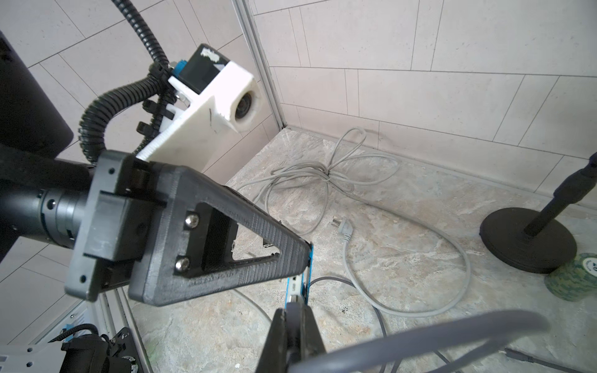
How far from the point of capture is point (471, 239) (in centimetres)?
39.2

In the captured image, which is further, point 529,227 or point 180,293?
point 529,227

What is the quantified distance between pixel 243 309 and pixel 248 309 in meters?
0.012

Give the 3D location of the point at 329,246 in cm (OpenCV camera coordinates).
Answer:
(9.1, 10.1, 47.0)

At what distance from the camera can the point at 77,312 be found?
0.568 m

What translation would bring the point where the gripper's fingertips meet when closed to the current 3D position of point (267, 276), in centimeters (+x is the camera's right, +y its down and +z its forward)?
(-1.2, -1.3, 1.3)

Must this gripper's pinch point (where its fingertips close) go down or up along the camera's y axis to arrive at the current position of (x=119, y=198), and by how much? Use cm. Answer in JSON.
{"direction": "up", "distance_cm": 5.1}

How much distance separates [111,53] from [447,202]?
2.632 ft

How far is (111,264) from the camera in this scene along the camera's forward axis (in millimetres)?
101

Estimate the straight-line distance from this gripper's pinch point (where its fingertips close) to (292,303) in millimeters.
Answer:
7

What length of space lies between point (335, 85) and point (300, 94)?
0.144 meters

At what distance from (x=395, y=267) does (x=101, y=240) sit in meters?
0.437

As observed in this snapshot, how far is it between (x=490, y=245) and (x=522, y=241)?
0.044 meters

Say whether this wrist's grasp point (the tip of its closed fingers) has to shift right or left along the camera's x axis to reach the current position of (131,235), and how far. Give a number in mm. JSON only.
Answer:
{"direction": "left", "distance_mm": 75}

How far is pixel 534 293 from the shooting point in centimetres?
32.2

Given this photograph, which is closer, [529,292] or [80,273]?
[80,273]

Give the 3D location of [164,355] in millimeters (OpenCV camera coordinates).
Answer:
(-259, 306, 434)

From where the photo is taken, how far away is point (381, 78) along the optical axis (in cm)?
47.6

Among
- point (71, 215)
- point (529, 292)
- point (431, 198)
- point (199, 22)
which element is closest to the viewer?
point (71, 215)

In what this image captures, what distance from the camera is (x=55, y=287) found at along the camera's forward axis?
0.553 metres

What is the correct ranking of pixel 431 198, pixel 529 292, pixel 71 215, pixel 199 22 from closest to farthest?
1. pixel 71 215
2. pixel 529 292
3. pixel 431 198
4. pixel 199 22

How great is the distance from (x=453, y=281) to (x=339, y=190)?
279 mm

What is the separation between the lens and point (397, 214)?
46.2 centimetres

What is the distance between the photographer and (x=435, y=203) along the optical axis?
45.7 centimetres

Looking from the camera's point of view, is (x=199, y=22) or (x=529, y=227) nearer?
(x=529, y=227)

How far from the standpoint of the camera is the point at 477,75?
14.31 inches

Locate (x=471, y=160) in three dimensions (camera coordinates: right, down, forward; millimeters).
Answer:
(401, -77, 458)
